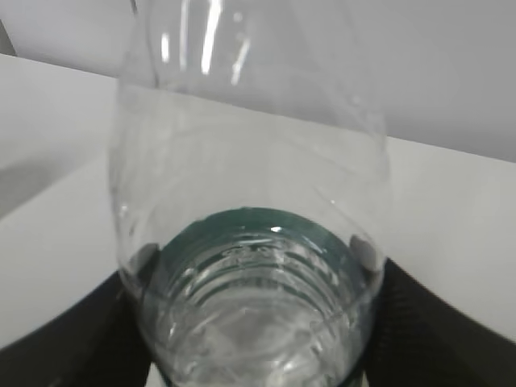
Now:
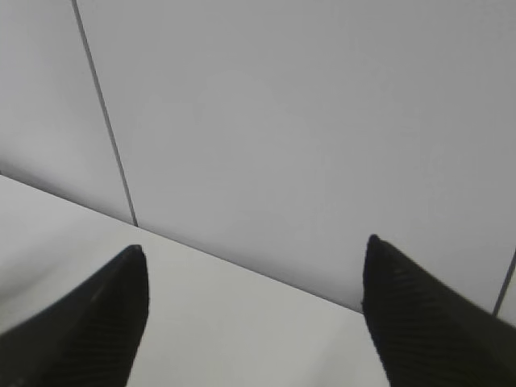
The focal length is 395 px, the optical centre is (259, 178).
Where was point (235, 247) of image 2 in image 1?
[268, 103]
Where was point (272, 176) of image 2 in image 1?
out of view
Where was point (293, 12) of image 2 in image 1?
out of view
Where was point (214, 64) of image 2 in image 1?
out of view
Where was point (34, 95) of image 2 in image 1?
out of view
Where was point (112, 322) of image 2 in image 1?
on the gripper
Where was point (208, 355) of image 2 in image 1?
[232, 196]
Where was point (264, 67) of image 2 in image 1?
out of view
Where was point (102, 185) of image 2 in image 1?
[115, 49]
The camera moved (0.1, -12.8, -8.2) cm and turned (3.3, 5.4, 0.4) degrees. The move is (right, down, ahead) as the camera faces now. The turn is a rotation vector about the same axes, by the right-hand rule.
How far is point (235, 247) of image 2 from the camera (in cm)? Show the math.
Same point in image 1: (268, 103)
Lens distortion: small
Without the rotation = (268, 103) rotated by (-3.3, -5.4, -0.4) degrees = (230, 126)
Disparity in y = 126 - 247 = -121 px
Pixels from centre = 126 - 178 = -52 px
Depth = (focal length * move down - pixels from centre * move ahead) / disparity = (395 * (-12.8) - (-52) * (-8.2)) / (-121) = (-5056 - 426.4) / (-121) = -5482.4 / (-121) = 45.3 cm
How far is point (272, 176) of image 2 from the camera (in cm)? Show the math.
Same point in image 1: out of view, so can't triangulate
Depth ~ 36.8 cm
